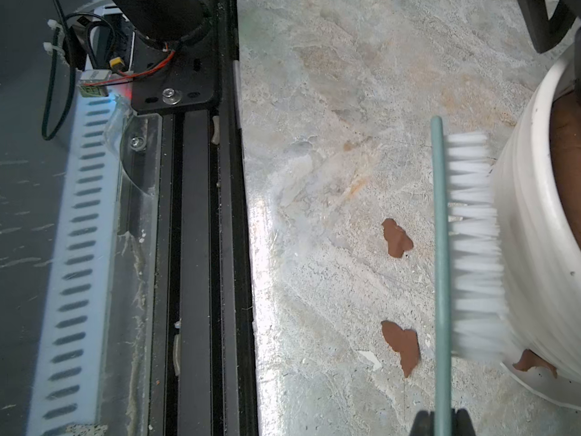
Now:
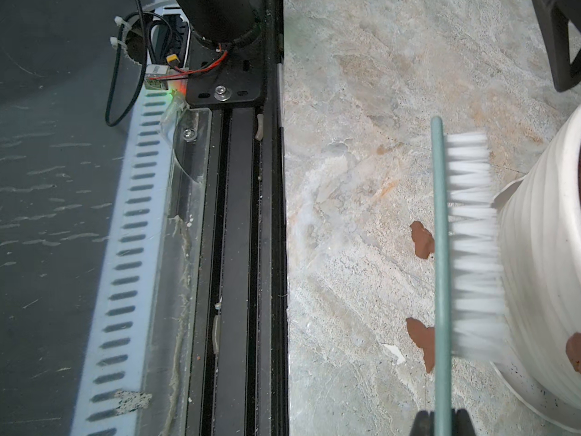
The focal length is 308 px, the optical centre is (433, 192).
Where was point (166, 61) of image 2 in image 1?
[109, 65]
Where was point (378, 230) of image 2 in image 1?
[348, 231]
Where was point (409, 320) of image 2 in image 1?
[385, 324]
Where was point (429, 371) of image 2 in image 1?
[407, 375]
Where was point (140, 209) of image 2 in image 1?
[87, 227]
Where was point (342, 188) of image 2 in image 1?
[307, 189]
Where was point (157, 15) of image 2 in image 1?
[96, 16]
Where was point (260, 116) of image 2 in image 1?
[215, 118]
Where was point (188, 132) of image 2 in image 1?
[136, 141]
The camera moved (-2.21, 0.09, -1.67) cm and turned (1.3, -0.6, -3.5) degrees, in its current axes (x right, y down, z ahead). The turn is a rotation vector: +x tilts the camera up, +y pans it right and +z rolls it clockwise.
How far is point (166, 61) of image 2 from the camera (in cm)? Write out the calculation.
Match in image 1: (109, 65)
Lens distortion: small, but non-square pixels can throw off triangulation
Depth by eye ~ 29.1 cm
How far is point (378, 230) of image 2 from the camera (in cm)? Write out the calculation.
Match in image 1: (348, 231)
Lens distortion: small
Corrected for the turn = (348, 231) rotated by (-1.3, 0.6, 3.5) degrees = (349, 233)
Disparity in x = 349 - 378 = -29 px
Pixels from centre = 349 - 433 = -84 px
Depth = (focal length * move right - pixels from centre * move ahead) / disparity = (308 * (-2.21) - (-84) * (-1.67)) / (-29) = (-680.68 - 140.28) / (-29) = -820.96 / (-29) = 28.3 cm
